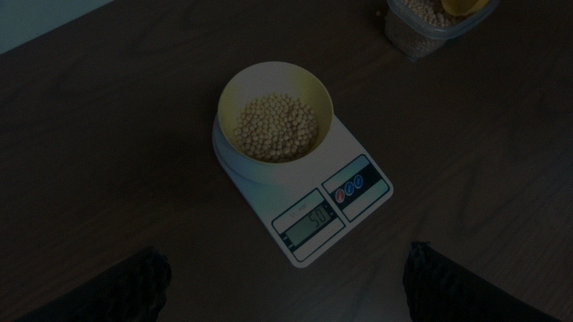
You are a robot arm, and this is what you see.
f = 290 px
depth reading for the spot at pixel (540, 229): 362 millimeters
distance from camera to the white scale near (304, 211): 331 millimeters
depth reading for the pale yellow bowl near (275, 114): 339 millimeters
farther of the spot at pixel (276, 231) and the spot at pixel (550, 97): the spot at pixel (550, 97)
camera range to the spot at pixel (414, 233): 350 millimeters
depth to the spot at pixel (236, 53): 424 millimeters
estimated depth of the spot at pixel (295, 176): 329 millimeters
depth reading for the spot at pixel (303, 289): 322 millimeters
